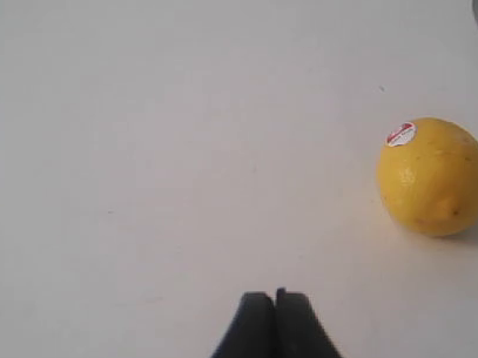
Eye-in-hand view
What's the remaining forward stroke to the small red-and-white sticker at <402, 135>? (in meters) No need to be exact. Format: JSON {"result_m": 0.18}
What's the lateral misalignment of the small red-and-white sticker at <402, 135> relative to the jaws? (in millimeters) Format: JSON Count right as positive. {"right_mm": 66}
